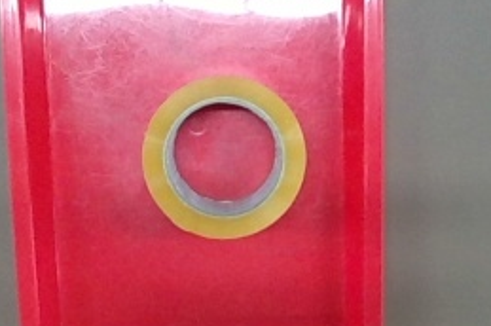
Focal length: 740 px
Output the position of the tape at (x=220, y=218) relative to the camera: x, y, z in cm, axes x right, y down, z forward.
(-1.3, 3.1, 50.4)

